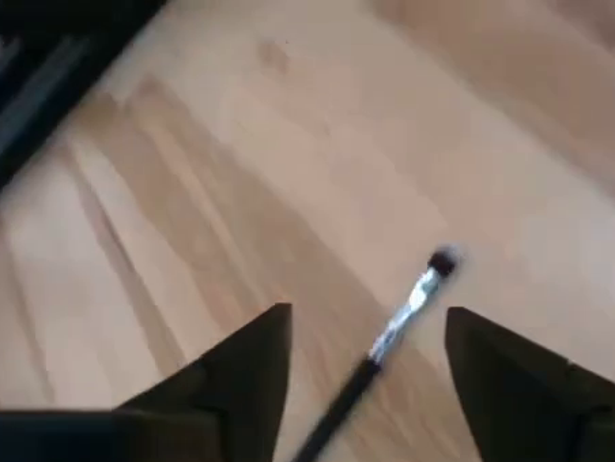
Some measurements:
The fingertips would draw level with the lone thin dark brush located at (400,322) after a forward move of 0.058 meters.
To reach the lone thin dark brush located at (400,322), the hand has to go right.
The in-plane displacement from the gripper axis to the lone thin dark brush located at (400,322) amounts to 0.018 meters to the right and 0.034 meters down.
